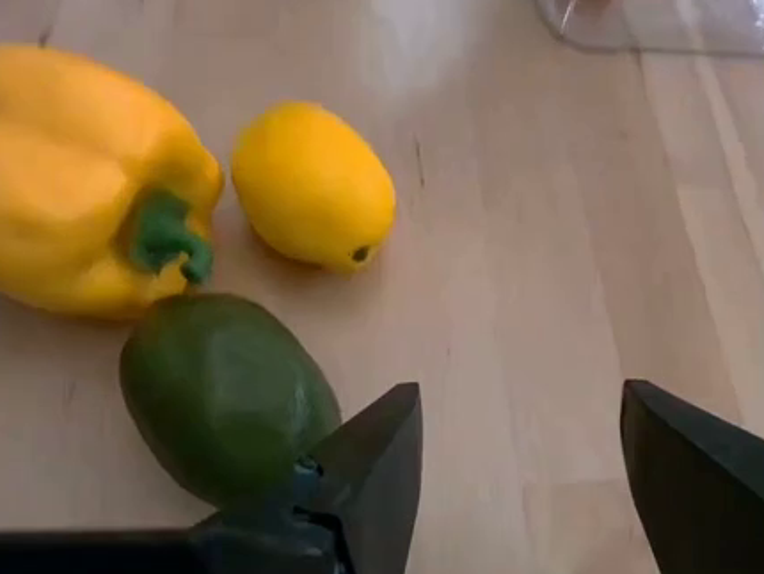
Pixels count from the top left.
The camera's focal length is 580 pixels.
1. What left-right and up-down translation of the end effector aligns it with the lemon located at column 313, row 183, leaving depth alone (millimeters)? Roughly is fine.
Left 59 mm, then up 32 mm
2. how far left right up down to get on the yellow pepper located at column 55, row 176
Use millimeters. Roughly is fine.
Left 120 mm, then up 38 mm
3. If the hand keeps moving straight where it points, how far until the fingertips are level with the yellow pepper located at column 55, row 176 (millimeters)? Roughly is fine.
63 mm
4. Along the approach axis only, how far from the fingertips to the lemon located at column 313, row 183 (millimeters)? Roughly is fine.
100 mm
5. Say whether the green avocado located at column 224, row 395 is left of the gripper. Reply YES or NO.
YES
